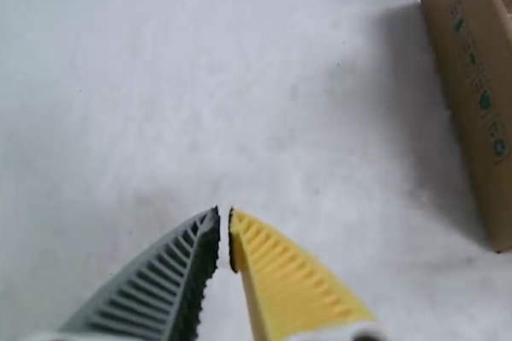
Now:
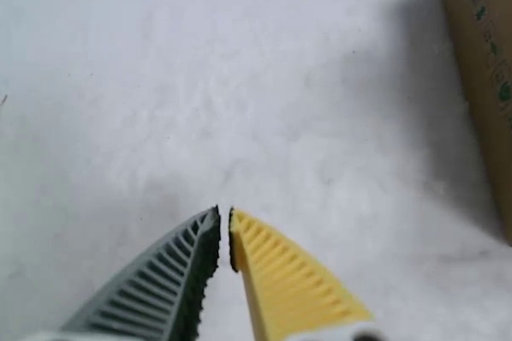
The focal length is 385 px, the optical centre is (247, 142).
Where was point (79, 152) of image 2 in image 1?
[65, 165]
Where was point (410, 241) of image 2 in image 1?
[397, 249]
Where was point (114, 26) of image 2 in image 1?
[102, 39]
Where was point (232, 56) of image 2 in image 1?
[219, 68]
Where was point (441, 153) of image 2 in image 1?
[425, 162]
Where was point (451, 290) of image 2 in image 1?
[438, 298]
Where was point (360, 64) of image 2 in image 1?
[345, 75]
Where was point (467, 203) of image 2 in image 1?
[451, 211]
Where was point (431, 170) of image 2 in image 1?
[416, 178]
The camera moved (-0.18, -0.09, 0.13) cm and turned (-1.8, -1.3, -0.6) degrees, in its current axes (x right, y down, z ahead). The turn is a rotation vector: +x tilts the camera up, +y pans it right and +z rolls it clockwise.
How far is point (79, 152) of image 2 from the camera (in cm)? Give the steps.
In image 1: (65, 165)
Lens distortion: small
Corrected for the turn = (65, 165) rotated by (1.8, 1.3, 0.6) degrees = (76, 151)
Disparity in x = 76 − 79 = -3 px, too small to triangulate
Depth by eye ≈ 20.1 cm
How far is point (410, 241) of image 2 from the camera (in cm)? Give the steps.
In image 1: (397, 249)
Lens distortion: small
Corrected for the turn = (397, 249) rotated by (1.8, 1.3, 0.6) degrees = (405, 239)
Disparity in x = 405 − 410 = -5 px, too small to triangulate
Depth by eye ≈ 17.9 cm
